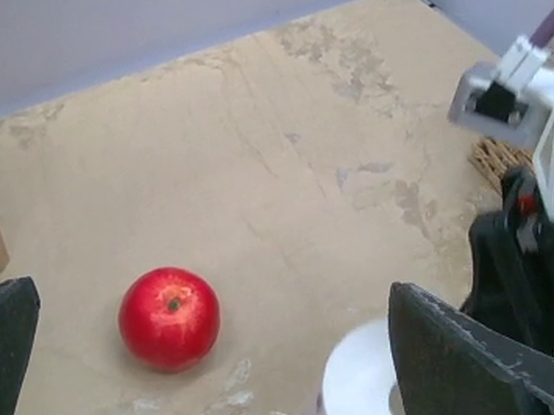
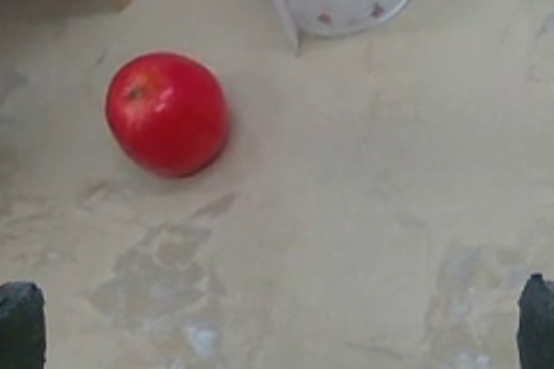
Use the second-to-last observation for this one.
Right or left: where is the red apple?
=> left
